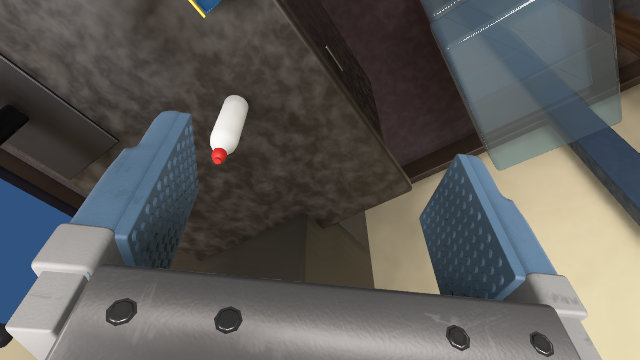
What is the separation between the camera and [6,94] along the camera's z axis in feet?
2.916

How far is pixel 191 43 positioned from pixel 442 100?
54.73 inches

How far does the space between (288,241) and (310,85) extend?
1.850 feet

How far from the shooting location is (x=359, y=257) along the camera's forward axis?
4.847 feet

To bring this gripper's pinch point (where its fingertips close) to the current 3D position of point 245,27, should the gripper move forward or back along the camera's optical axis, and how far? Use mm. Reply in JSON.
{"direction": "forward", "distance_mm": 652}

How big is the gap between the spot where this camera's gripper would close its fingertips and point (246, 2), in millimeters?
747

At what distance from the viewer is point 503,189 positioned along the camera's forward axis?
166.7cm

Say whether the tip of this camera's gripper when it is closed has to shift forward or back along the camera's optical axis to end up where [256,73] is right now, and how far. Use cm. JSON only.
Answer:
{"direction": "forward", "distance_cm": 72.9}

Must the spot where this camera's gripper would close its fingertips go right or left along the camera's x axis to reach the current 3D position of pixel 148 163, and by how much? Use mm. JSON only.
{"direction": "left", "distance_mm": 47}

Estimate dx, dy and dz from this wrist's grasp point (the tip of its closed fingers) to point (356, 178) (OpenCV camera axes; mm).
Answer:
(121, -2, 983)

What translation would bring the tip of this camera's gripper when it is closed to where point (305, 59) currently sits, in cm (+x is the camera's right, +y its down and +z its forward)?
(-3.7, -29.7, 70.4)

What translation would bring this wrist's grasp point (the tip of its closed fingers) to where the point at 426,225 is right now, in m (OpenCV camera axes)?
(0.044, 0.022, 0.010)

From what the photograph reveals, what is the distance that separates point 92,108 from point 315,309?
43.16 inches

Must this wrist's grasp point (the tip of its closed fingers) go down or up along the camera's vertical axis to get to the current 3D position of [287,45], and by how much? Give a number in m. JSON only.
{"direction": "up", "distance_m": 0.322}

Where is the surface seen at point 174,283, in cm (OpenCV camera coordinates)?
(-2.7, 1.9, 6.2)

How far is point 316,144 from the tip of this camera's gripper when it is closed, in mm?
892

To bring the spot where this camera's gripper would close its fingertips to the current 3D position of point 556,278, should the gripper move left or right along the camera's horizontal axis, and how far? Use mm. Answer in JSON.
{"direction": "right", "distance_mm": 60}

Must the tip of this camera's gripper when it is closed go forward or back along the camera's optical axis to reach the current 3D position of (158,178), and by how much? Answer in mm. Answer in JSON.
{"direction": "back", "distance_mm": 42}

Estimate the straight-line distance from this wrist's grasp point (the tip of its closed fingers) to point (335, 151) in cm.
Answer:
90.9

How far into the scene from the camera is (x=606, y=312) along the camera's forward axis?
1.156 meters
